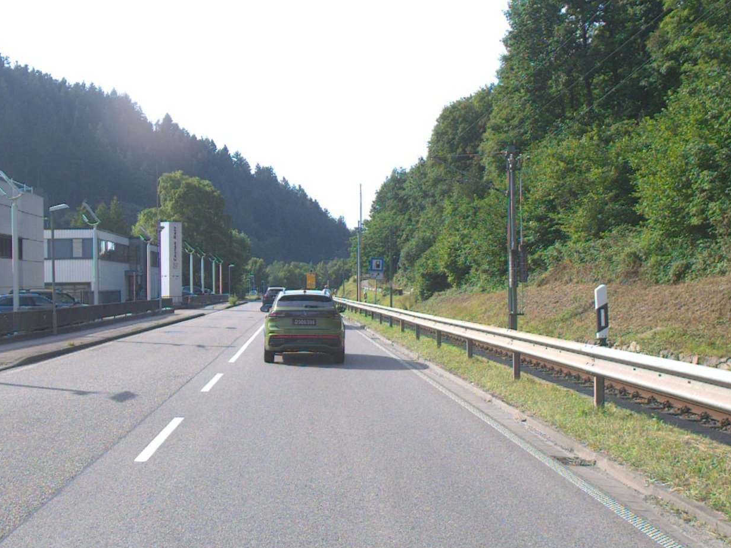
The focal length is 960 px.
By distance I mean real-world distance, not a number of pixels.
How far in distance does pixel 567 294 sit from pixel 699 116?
13.2 meters

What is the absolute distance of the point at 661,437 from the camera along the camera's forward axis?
883cm

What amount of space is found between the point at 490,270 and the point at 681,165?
36321 millimetres

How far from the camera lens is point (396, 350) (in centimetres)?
2436

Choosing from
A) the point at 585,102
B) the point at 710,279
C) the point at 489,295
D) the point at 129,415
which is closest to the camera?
the point at 129,415

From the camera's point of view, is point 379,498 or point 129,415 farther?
point 129,415

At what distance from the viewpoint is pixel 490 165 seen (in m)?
76.8

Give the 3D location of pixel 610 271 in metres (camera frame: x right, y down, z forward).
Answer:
(11.27, -0.10, 45.01)

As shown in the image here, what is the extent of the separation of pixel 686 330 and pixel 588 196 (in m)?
23.5

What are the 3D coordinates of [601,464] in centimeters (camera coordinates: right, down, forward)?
(211, 164, 874)

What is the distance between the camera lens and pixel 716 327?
26345 millimetres

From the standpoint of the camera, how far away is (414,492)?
7284mm

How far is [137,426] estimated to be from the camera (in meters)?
10.6

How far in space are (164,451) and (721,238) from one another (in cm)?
2860

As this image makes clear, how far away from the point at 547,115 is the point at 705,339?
4950 centimetres

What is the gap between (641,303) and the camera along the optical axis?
34.1 meters

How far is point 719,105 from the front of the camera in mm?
34614

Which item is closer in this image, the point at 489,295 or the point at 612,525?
the point at 612,525

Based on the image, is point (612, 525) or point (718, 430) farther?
point (718, 430)

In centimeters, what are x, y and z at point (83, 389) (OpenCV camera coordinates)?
(-424, 165, 1425)

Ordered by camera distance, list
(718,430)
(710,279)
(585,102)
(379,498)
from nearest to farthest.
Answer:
1. (379,498)
2. (718,430)
3. (710,279)
4. (585,102)

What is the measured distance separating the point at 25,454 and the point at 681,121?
34.3 metres

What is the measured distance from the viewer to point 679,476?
7532 mm
